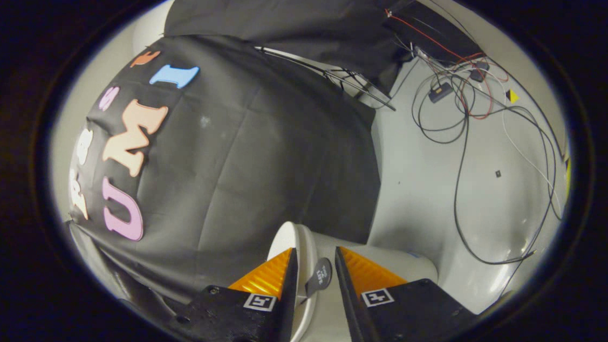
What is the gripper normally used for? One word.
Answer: Grasping
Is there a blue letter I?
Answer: Yes, there is a blue letter I on the black sheet.
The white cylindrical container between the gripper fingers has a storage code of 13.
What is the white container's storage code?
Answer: The white container's storage code is 13.
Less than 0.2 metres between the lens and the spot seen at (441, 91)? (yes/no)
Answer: no
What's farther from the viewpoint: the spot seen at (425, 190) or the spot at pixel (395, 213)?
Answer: the spot at pixel (395, 213)
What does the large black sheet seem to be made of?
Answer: It seems to be made of fabric.
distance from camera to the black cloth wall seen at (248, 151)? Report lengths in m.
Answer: about 0.606 metres
